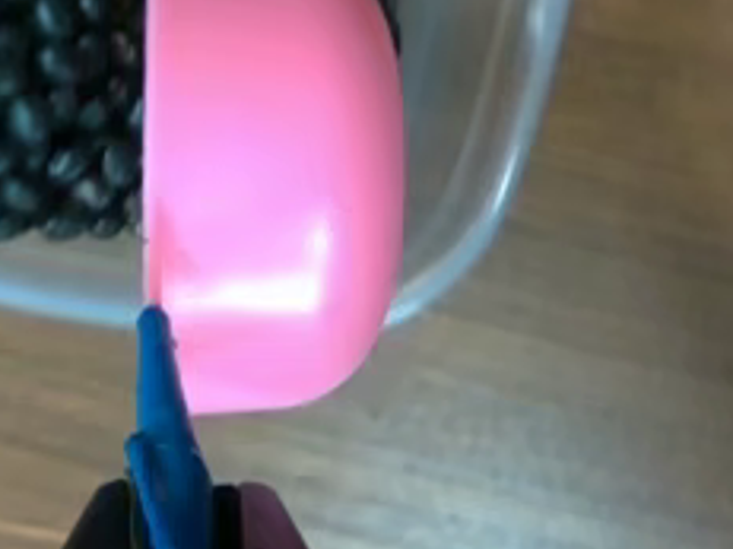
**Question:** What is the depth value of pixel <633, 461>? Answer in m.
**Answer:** 0.320

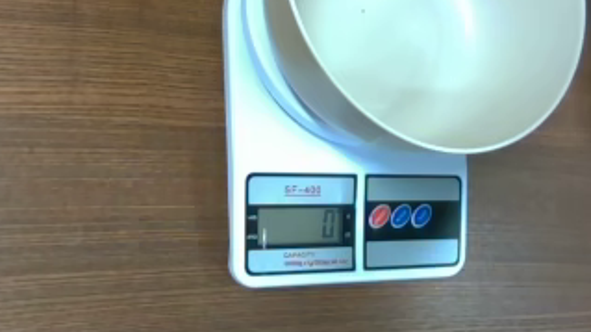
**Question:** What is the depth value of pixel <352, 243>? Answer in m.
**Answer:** 0.348

